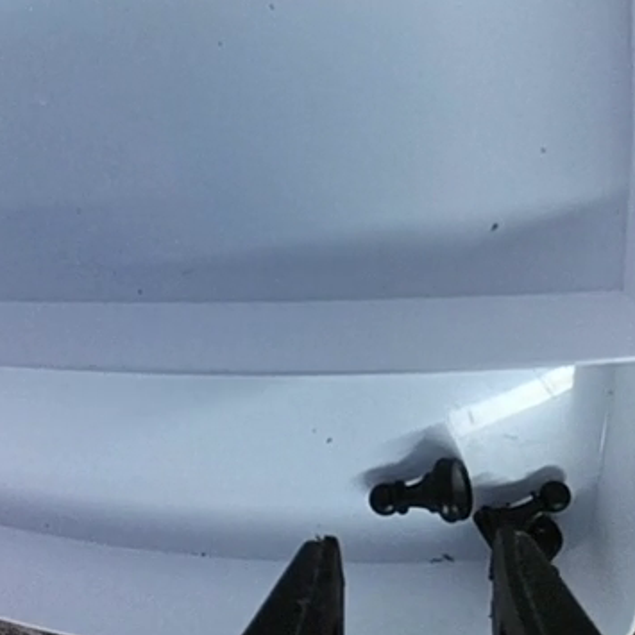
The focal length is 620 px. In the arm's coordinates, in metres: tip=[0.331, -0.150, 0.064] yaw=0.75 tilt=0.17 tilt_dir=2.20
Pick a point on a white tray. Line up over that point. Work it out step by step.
White tray: pixel (297, 177)
Where the gripper would land: (412, 419)
Offset right in the picture ≈ -0.022 m
Offset up in the picture ≈ 0.057 m
Picture right, in the arm's axes = (cos(yaw), sin(yaw)) = (cos(0.75), sin(0.75)) = (0.732, 0.682)
Picture up, in the arm's axes = (-sin(yaw), cos(yaw)) = (-0.682, 0.732)
Move = offset right * picture right + offset up * picture up = -0.022 * (0.732, 0.682) + 0.057 * (-0.682, 0.732) = (-0.055, 0.027) m
New position = tip + move = (0.331, -0.150) + (-0.055, 0.027) = (0.276, -0.123) m
Distance to move = sqrt((-0.055)^2 + 0.027^2) = 0.061 m
Already lined up (within 0.02 m)? 0.061 >= 0.02, so no
